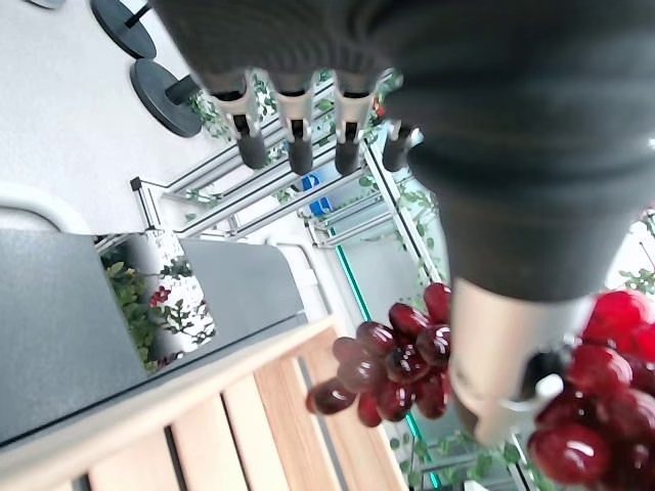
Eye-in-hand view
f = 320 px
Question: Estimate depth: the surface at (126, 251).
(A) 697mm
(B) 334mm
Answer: (B) 334mm

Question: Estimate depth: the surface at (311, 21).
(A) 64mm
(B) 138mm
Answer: (A) 64mm

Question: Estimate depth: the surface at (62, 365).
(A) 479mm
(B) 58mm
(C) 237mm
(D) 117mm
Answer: (C) 237mm

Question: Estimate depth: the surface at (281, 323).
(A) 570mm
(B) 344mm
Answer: (A) 570mm

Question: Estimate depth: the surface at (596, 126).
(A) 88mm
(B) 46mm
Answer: (B) 46mm

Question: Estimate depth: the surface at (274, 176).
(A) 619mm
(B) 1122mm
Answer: (B) 1122mm

